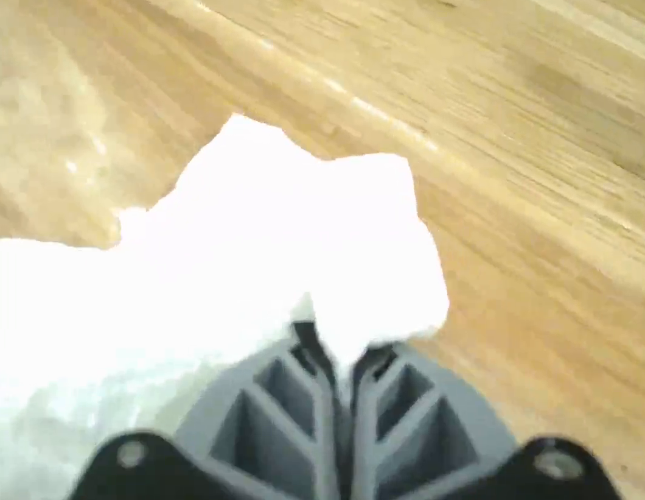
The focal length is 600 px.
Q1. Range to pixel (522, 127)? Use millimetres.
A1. 167

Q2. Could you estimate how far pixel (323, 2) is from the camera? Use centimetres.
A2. 19.0

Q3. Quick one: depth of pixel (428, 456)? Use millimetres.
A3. 87

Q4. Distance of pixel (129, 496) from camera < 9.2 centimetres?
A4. Yes.

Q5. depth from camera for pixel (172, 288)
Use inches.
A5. 4.7

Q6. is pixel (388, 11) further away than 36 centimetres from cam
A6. No.

